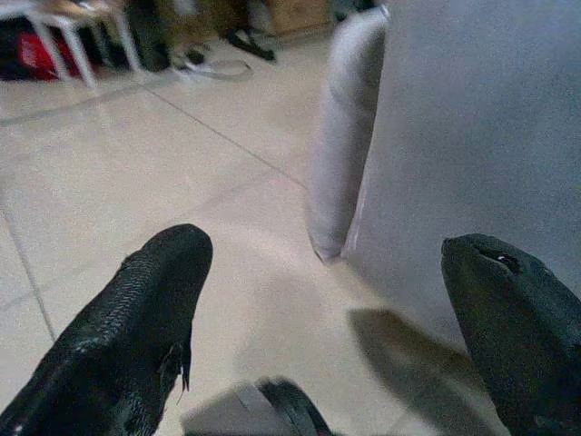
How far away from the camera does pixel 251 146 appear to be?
102.4 cm

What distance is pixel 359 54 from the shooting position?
49.2 centimetres

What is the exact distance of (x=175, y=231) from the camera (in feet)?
0.303

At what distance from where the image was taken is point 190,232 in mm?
92

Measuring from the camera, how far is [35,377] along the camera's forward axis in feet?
0.177

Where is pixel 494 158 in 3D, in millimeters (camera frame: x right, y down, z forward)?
(168, -50, 312)

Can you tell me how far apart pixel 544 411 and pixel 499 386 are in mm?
13

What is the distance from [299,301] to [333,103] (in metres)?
0.330

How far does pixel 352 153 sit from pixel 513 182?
28.4 centimetres

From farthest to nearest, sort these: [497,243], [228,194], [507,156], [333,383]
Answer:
[228,194] → [333,383] → [507,156] → [497,243]

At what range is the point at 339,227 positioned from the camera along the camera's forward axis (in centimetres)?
63.9

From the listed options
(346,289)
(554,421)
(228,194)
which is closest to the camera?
(554,421)

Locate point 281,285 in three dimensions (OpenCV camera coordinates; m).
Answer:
(-0.025, 0.122, 0.661)

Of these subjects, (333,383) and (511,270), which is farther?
(333,383)

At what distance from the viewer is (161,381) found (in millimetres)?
71

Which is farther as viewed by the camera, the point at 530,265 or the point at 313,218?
the point at 313,218

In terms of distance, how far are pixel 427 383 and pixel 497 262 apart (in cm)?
52.1

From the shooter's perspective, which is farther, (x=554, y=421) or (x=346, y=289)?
(x=346, y=289)

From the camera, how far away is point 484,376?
8.3 cm

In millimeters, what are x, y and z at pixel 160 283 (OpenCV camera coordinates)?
(-25, 12, 68)

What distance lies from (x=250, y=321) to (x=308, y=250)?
0.184m

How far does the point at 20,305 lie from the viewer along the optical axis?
667 millimetres

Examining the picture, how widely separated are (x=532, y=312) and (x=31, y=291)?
0.836 m
